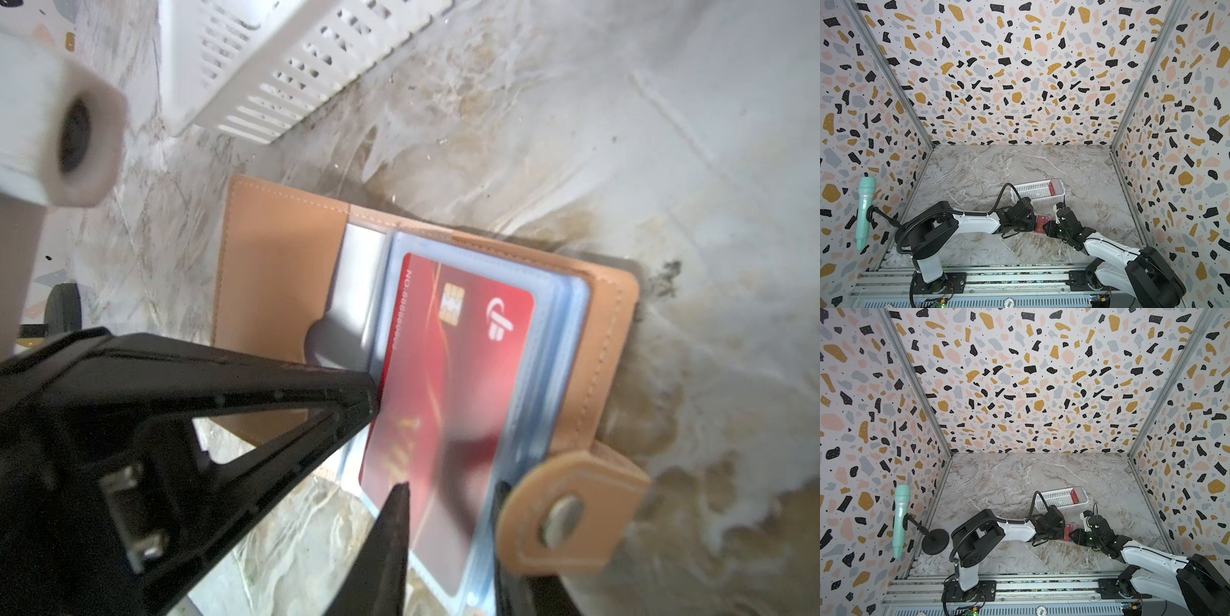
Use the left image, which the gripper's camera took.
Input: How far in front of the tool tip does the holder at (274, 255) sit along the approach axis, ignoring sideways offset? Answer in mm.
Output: Estimated 74 mm.
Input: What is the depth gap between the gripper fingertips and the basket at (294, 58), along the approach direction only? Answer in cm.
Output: I'd say 8.6 cm.
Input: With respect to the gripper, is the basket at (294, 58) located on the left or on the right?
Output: It's left for the basket at (294, 58).
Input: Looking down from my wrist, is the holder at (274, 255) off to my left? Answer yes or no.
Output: Yes.
